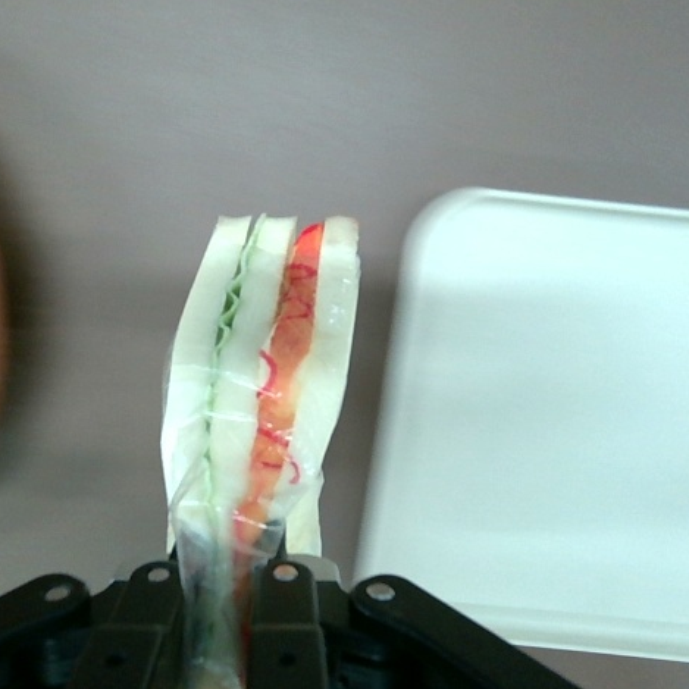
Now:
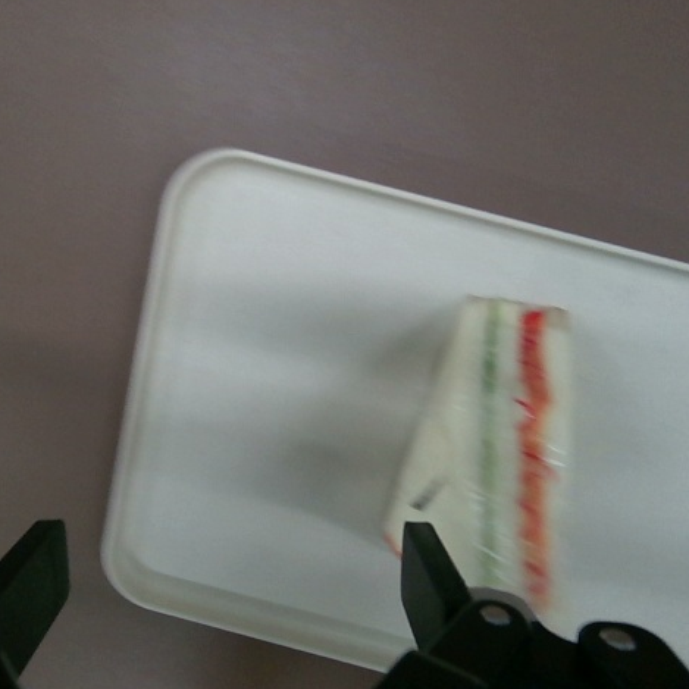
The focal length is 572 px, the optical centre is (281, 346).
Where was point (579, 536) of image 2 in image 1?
out of view
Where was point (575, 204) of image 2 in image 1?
out of view
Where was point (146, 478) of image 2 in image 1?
[391, 509]
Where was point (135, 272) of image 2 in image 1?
[375, 315]
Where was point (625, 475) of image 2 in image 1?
out of view
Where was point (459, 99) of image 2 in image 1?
[682, 109]
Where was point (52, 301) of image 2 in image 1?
hidden
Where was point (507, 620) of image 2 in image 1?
on the gripper
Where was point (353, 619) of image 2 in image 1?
[598, 611]
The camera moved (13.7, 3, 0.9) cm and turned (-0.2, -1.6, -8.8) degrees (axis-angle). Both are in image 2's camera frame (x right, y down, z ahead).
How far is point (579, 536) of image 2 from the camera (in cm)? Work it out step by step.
Same point in image 1: out of view, so can't triangulate
Estimated depth: about 31.4 cm
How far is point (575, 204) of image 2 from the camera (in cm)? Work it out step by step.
Same point in image 1: out of view, so can't triangulate
Estimated depth: about 27.0 cm
